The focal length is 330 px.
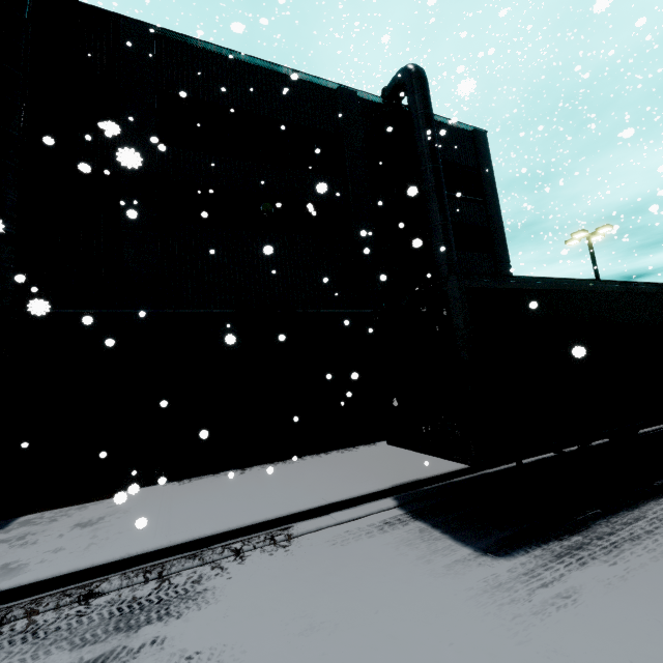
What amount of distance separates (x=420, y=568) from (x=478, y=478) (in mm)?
3855

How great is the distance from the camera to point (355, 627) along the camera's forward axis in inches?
138

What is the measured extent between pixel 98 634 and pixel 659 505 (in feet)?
27.5

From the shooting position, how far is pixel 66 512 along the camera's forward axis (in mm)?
7473

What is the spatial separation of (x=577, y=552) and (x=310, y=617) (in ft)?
11.9

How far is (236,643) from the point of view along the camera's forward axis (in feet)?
11.2

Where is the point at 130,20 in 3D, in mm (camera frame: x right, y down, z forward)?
(-6738, -10410, 11086)

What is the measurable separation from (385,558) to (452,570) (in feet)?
3.00

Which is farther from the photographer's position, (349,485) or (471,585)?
(349,485)

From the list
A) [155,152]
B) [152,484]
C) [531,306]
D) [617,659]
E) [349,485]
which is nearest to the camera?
[617,659]

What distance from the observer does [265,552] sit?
525 cm

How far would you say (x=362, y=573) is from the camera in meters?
4.45

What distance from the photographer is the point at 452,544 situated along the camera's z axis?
16.3ft

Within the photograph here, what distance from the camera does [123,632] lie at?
3742 mm

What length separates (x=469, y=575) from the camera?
417 cm

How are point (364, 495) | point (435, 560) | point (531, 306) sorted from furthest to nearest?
point (364, 495)
point (531, 306)
point (435, 560)

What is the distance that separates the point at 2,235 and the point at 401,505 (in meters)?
10.4

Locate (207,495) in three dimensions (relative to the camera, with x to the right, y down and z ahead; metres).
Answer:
(-2.86, 3.80, 7.67)

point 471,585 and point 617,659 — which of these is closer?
point 617,659

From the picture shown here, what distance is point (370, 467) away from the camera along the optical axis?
28.5ft

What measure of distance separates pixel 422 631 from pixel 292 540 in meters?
2.80

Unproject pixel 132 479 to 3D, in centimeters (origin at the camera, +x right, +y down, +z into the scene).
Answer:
(-535, 396, 890)
